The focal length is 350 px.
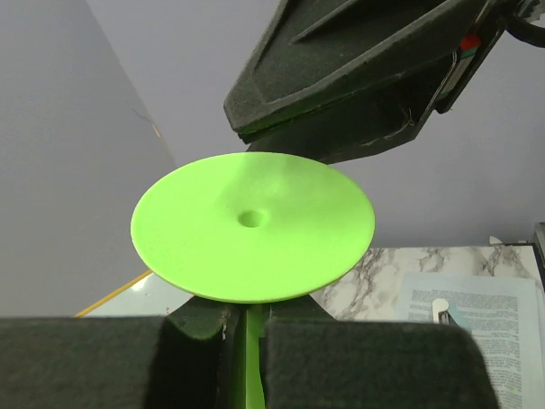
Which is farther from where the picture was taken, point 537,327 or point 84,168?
point 84,168

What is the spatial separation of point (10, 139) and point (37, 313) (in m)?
0.282

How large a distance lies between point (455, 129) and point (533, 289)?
295 mm

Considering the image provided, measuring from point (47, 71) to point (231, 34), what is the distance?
0.329m

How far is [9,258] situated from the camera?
1.779ft

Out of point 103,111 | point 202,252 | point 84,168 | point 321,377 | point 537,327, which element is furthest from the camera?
point 103,111

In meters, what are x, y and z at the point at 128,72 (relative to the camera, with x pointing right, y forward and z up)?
(-0.309, 0.760, 0.282)

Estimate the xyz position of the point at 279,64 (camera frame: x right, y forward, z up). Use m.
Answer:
(0.002, 0.111, 0.044)

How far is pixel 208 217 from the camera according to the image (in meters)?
0.108

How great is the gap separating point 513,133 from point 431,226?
23.8 cm

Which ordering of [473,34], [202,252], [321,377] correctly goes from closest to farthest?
1. [321,377]
2. [202,252]
3. [473,34]

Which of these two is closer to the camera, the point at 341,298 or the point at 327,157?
the point at 327,157

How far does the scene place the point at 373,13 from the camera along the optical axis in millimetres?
113

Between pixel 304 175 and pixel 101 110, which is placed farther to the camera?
pixel 101 110

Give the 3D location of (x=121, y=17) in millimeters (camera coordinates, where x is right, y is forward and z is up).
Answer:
(-291, 682, 359)

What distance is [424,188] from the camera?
2.286 ft

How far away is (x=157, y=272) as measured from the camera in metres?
0.090

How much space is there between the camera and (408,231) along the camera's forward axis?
30.27 inches

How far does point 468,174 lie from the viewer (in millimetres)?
652

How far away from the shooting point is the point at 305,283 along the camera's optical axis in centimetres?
8.8

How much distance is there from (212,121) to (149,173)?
7.52 inches

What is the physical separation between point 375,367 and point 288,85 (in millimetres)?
93

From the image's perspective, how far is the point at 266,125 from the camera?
10.9 cm
